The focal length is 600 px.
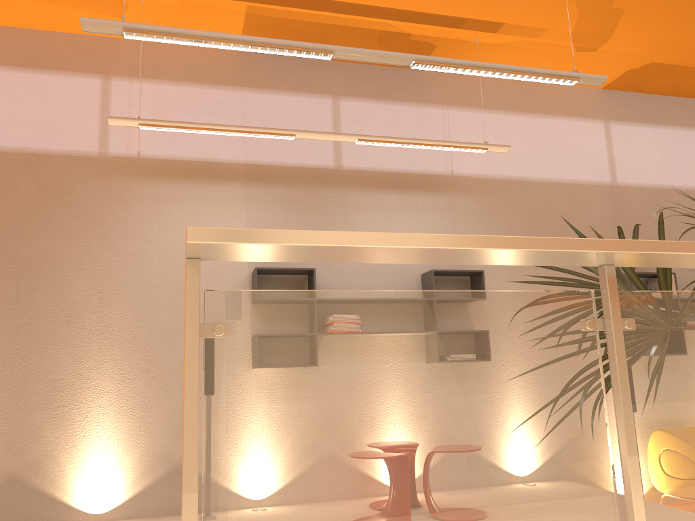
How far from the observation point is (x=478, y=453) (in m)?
1.35

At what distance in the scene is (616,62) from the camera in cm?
581

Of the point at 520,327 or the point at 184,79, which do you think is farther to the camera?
the point at 184,79

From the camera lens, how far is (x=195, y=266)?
1224 mm

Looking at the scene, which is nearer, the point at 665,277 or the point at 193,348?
the point at 193,348

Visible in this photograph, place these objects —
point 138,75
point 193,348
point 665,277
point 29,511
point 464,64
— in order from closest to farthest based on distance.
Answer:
point 193,348, point 665,277, point 464,64, point 29,511, point 138,75

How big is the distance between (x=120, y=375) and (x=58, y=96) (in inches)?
90.6

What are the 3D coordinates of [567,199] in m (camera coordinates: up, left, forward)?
(0.61, -2.18, 5.96)

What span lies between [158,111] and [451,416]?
4432 mm

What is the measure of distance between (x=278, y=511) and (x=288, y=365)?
291 millimetres

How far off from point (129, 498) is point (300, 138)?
300 cm

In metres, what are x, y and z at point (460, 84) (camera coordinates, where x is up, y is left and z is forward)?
(1.72, -1.11, 5.89)

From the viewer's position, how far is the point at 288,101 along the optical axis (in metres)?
5.38

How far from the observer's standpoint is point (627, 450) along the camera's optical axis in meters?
1.40

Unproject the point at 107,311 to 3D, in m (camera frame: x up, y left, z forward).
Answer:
(-0.40, 1.85, 4.65)

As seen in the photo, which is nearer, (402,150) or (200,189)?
(200,189)

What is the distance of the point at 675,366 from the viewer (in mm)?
1527

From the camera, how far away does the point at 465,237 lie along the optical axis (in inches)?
48.7

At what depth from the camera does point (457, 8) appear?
4850mm

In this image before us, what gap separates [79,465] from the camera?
4395mm

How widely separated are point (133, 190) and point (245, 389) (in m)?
4.03

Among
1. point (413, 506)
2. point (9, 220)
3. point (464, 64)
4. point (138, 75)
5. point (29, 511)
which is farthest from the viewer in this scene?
point (138, 75)

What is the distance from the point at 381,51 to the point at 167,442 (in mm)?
3223
